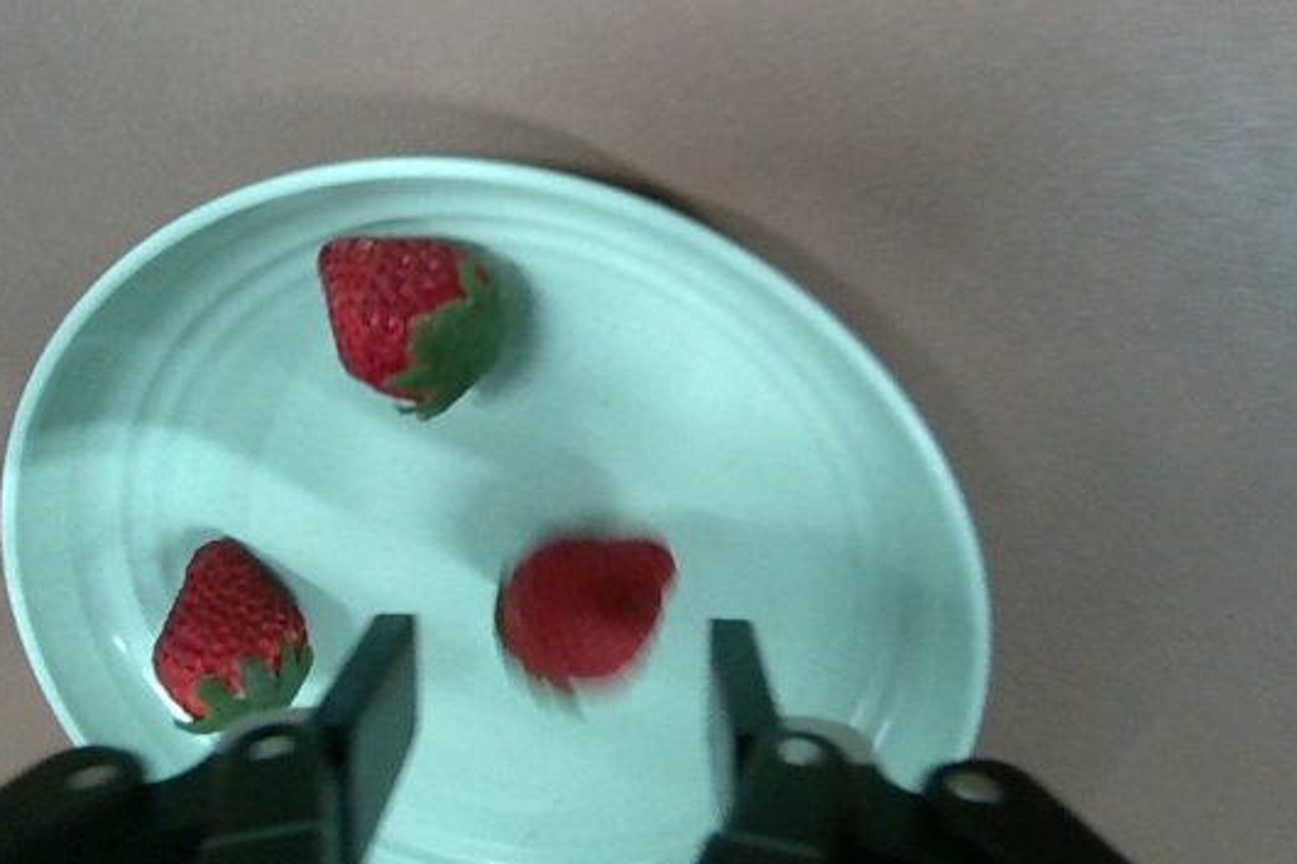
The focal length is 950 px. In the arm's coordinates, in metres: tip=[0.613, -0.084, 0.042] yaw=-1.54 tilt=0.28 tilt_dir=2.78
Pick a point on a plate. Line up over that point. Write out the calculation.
Plate: pixel (679, 395)
Where the gripper would land: (579, 621)
Error right in the image ≈ 0.019 m
Error up in the image ≈ 0.040 m
Image right, in the arm's axes = (cos(yaw), sin(yaw)) = (cos(-1.54), sin(-1.54)) = (0.031, -1.000)
Image up, in the arm's axes = (-sin(yaw), cos(yaw)) = (1.000, 0.031)
Move = error right × image right + error up × image up = 0.019 × (0.031, -1.000) + 0.040 × (1.000, 0.031) = (0.041, -0.018) m
Target = tip + move = (0.613, -0.084) + (0.041, -0.018) = (0.654, -0.102) m
Length of the move = √(0.041² + (-0.018)²) = 0.045 m
Lined up before moving (within 0.02 m)? 0.045 ≥ 0.02, so no
